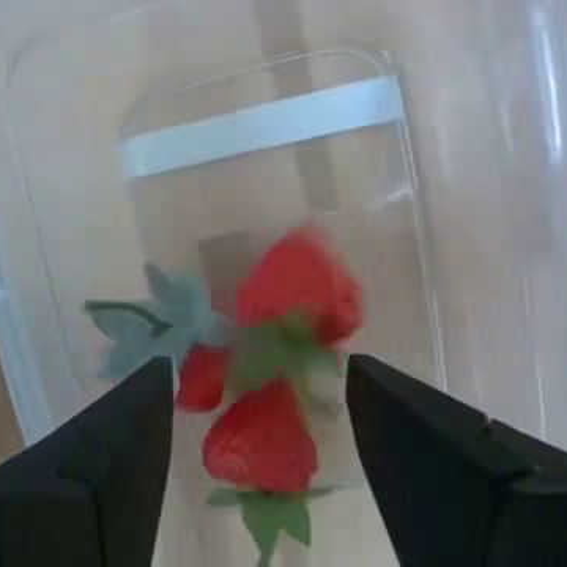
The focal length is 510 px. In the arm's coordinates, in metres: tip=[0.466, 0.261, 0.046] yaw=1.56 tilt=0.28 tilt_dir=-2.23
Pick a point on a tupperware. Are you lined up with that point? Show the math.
Tupperware: at (495, 237)
Where the gripper would land: (276, 332)
Gap right in the picture: about 0.058 m
Gap up in the picture: about 0.026 m
Picture right, in the arm's axes = (cos(yaw), sin(yaw)) = (cos(1.56), sin(1.56)) = (0.011, 1.000)
Picture up, in the arm's axes = (-sin(yaw), cos(yaw)) = (-1.000, 0.011)
Move = gap right * picture right + gap up * picture up = 0.058 * (0.011, 1.000) + 0.026 * (-1.000, 0.011) = (-0.025, 0.058) m
Goal = tip + move = (0.466, 0.261) + (-0.025, 0.058) = (0.441, 0.319) m
Distance to move = sqrt((-0.025)^2 + 0.058^2) = 0.063 m
Lined up (within 0.02 m)? 0.063 >= 0.02, so no
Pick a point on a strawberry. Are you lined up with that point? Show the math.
Strawberry: at (262, 438)
Where the gripper would land: (276, 332)
Gap right in the picture: about -0.002 m
Gap up in the picture: about -0.026 m
Picture right, in the arm's axes = (cos(yaw), sin(yaw)) = (cos(1.56), sin(1.56)) = (0.011, 1.000)
Picture up, in the arm's axes = (-sin(yaw), cos(yaw)) = (-1.000, 0.011)
Move = gap right * picture right + gap up * picture up = -0.002 * (0.011, 1.000) + (-0.026) * (-1.000, 0.011) = (0.026, -0.002) m
Goal = tip + move = (0.466, 0.261) + (0.026, -0.002) = (0.492, 0.259) m
Distance to move = sqrt(0.026^2 + (-0.002)^2) = 0.026 m
Lined up (within 0.02 m)? 0.026 >= 0.02, so no
